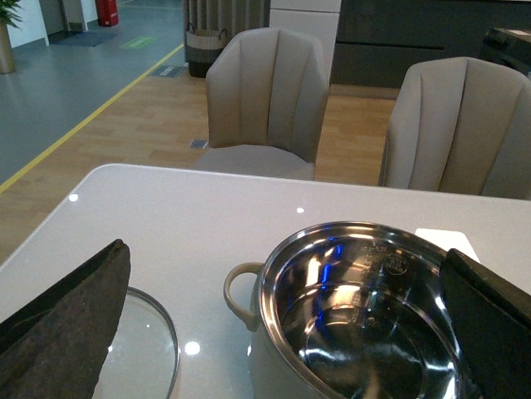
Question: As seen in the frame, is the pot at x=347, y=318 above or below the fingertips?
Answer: below

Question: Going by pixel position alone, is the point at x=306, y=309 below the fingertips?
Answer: yes

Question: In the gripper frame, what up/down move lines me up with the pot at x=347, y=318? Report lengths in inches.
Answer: 12.0 in down

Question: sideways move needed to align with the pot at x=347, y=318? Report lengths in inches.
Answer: 4.3 in right

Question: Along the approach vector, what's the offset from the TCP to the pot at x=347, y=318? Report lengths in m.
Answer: 0.231 m

